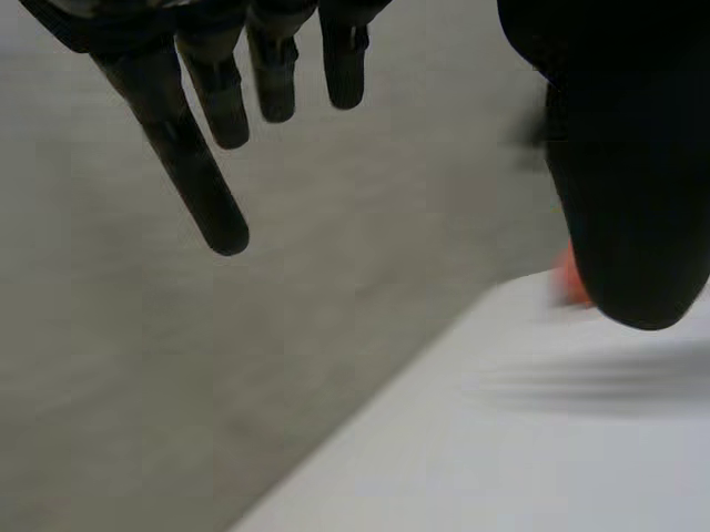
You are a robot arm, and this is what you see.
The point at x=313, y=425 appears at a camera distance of 63.3 cm.
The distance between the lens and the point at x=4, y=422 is 42.7 cm.
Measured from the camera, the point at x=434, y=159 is 81.8 cm away.
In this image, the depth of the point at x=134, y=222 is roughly 50.9 cm.
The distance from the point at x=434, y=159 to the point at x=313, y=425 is 51.7 cm.
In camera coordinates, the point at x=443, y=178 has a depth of 82.8 cm.
